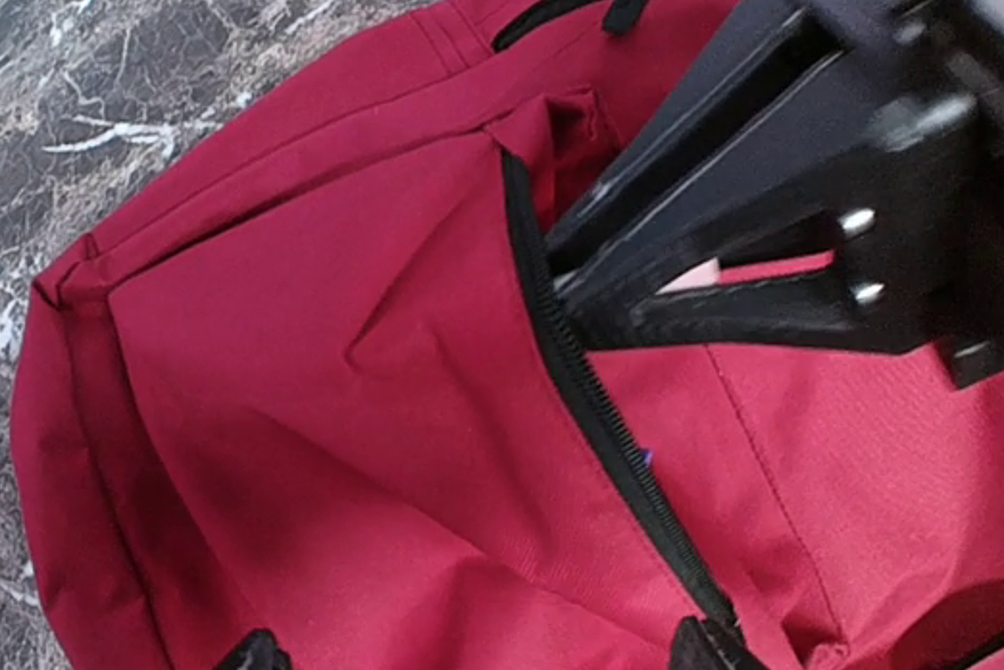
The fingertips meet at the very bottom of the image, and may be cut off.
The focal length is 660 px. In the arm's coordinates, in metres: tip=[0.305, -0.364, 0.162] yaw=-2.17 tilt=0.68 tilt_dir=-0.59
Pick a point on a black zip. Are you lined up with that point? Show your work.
Black zip: pixel (612, 434)
Where the gripper would land if it went straight down: (486, 572)
Gap right in the picture ≈ 0.030 m
Gap up in the picture ≈ 0.038 m
Picture right, in the arm's axes = (cos(yaw), sin(yaw)) = (cos(-2.17), sin(-2.17)) = (-0.564, -0.826)
Picture up, in the arm's axes = (-sin(yaw), cos(yaw)) = (0.826, -0.564)
Move = gap right × picture right + gap up × picture up = 0.030 × (-0.564, -0.826) + 0.038 × (0.826, -0.564) = (0.014, -0.046) m
Goal = tip + move = (0.305, -0.364) + (0.014, -0.046) = (0.319, -0.410) m
Length of the move = √(0.014² + (-0.046)²) = 0.048 m
Lined up (within 0.02 m)? 0.048 ≥ 0.02, so no
